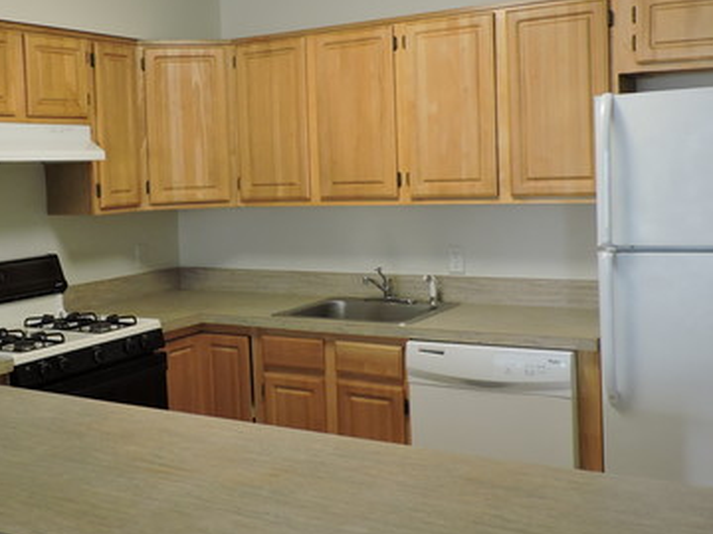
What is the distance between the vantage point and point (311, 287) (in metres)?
4.41

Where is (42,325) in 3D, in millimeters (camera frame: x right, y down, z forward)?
(-1286, 242, 3509)

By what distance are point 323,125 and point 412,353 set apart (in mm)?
1131

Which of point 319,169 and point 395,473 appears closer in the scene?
point 395,473

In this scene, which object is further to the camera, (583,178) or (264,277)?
(264,277)

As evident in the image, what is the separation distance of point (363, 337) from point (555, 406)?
78cm

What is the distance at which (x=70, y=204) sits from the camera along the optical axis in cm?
375

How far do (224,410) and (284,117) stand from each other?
1.35m

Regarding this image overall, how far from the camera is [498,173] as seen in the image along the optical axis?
362 cm

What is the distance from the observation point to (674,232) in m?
2.97

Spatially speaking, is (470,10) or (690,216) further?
(470,10)

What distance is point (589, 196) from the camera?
346 centimetres

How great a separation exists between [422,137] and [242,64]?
97 centimetres

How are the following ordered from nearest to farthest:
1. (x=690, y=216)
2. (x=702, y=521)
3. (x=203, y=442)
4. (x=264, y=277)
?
(x=702, y=521), (x=203, y=442), (x=690, y=216), (x=264, y=277)

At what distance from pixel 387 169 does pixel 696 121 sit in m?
1.30

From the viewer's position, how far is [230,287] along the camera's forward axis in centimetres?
463

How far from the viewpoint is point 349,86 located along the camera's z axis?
3857mm

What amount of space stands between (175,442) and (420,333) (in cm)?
164

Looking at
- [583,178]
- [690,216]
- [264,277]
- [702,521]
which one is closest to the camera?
[702,521]

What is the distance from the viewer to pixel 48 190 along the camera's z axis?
3.81 m

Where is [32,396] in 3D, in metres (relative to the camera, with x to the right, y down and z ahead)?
(-0.91, 0.37, 2.41)

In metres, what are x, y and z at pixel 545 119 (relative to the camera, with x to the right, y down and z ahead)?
(0.72, -0.57, 3.50)

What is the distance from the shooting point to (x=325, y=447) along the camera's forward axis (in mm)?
1939
